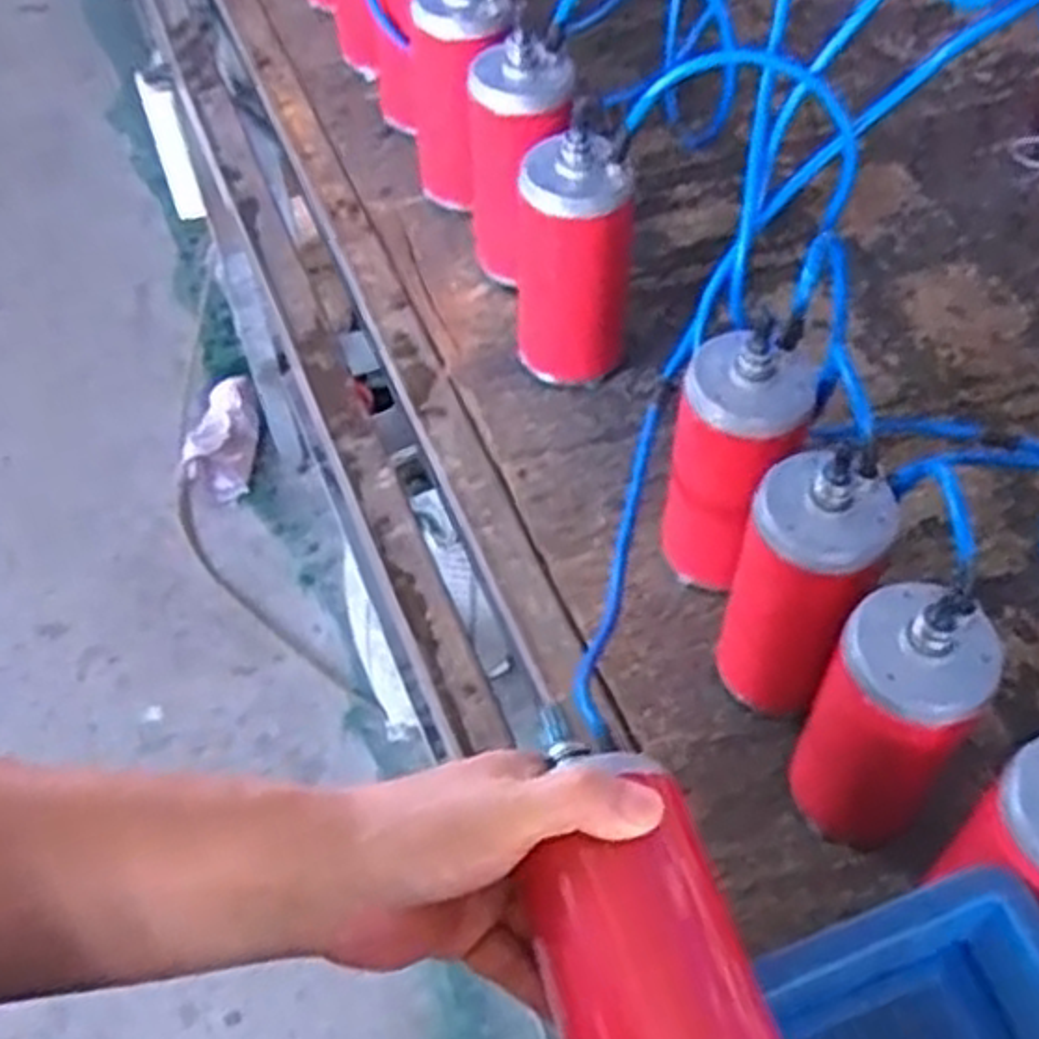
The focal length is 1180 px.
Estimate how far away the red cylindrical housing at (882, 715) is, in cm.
63.5
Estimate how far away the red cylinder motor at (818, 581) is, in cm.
68.3
